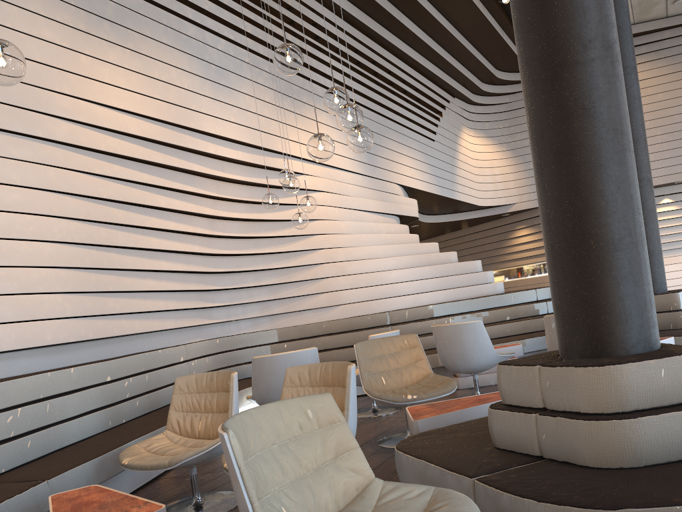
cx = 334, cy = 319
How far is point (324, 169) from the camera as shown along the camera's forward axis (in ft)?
24.6

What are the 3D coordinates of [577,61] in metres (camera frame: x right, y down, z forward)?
(0.91, -0.96, 2.20)

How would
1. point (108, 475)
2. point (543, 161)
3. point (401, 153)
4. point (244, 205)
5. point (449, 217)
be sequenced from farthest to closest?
point (449, 217) > point (401, 153) > point (244, 205) > point (108, 475) > point (543, 161)

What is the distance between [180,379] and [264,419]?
200cm

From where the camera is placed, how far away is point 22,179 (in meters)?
3.94

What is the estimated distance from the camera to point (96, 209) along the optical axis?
179 inches

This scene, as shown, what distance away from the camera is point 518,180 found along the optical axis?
13.9 metres

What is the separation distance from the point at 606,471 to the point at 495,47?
1170 cm

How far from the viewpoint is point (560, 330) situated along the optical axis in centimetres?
239

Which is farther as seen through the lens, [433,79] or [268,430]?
[433,79]

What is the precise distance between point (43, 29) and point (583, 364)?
4.25 meters

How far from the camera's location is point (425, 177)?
10.6 meters

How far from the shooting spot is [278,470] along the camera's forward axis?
73.7 inches

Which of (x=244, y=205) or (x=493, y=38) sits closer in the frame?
(x=244, y=205)

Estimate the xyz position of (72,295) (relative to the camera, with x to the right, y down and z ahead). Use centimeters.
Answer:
(-190, -17, 428)

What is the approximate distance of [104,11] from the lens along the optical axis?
15.4 ft

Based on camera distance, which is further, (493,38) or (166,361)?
(493,38)

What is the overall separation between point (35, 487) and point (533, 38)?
3.13 m

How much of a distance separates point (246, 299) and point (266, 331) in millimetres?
504

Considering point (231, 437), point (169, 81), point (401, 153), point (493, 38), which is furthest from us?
point (493, 38)

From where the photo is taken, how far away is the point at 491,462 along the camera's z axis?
91.6 inches

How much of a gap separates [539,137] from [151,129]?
12.1 ft

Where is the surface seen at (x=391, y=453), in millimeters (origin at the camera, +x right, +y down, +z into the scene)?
(399, 926, 4061)
